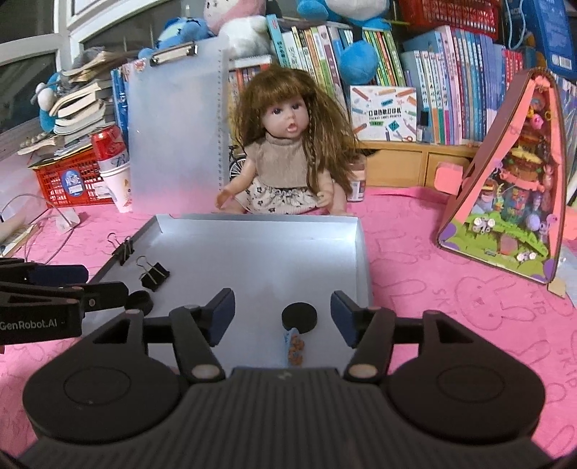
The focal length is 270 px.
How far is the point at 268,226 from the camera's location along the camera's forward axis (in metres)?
0.352

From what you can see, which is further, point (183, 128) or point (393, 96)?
point (183, 128)

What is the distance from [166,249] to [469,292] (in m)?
0.389

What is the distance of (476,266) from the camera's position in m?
0.274

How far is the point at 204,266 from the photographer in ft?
1.034

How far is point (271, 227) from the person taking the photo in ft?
1.151

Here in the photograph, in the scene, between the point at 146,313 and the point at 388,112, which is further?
the point at 388,112

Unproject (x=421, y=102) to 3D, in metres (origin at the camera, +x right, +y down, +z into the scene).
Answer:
(0.238, -0.222, 0.388)

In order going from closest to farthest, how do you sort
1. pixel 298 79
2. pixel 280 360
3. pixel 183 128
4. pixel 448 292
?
pixel 280 360
pixel 448 292
pixel 298 79
pixel 183 128

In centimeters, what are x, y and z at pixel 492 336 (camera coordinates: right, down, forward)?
(20.3, 10.4, 18.9)

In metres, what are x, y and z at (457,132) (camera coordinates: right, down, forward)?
(0.321, -0.180, 0.403)

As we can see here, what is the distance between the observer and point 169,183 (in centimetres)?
45.1

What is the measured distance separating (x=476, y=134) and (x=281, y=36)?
41.6cm

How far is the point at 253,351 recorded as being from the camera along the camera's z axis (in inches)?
8.49

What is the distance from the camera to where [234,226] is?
36.1 cm

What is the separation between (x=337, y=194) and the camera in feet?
1.258

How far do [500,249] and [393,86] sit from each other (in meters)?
0.317

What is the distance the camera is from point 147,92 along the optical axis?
0.416 m

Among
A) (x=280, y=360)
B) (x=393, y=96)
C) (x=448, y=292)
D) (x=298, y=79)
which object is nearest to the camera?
(x=280, y=360)

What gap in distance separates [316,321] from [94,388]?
8.36 inches

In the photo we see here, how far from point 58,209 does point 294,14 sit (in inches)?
30.47

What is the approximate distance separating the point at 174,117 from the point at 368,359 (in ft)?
1.579

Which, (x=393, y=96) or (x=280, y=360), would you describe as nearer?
(x=280, y=360)
